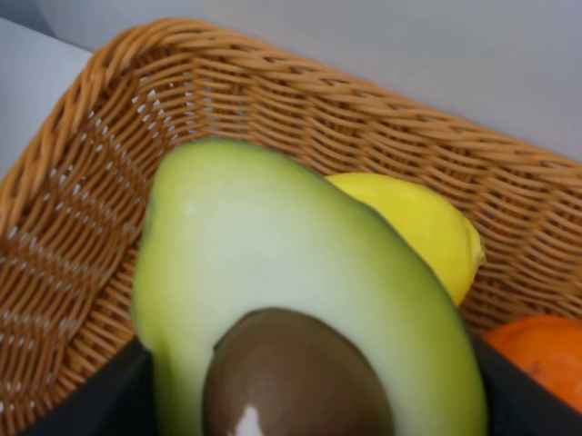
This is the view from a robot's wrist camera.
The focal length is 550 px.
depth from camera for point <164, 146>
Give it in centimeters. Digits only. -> 23.9
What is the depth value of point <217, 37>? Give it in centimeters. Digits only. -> 21.6
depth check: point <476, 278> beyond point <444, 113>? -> Yes.
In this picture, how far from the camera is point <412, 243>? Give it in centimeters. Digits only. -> 18.2
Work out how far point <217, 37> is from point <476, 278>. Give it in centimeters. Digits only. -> 14.9
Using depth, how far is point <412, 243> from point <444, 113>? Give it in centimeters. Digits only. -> 5.8
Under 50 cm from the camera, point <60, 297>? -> Yes.
